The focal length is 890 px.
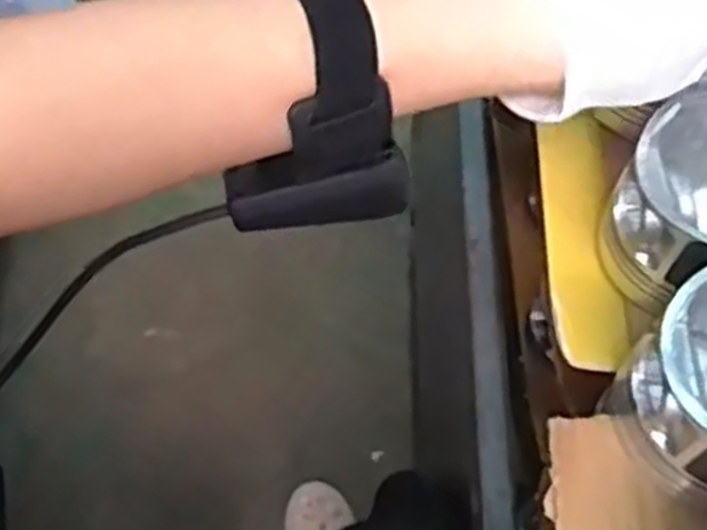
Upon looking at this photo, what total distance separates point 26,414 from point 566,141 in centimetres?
90.1

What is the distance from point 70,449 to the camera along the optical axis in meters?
1.154

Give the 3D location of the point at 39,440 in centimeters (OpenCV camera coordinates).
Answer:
(-41.1, 22.6, 114.7)

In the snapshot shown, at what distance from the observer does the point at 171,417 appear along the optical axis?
3.924 feet

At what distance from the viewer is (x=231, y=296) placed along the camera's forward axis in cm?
126.1

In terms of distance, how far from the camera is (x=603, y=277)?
0.459 metres

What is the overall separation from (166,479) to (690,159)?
89.0 cm

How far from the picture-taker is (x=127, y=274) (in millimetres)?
1237

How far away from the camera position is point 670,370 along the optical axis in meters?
0.363

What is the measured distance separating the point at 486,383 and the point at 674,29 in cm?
26.7

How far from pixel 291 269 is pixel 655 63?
0.944 metres

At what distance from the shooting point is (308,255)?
1248 mm

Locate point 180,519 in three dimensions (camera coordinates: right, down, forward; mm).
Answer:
(-224, 319, 1146)

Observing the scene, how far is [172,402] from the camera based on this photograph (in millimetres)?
1203

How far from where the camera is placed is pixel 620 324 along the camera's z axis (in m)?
0.448

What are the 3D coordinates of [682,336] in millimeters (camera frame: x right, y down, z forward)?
(125, 26, 364)
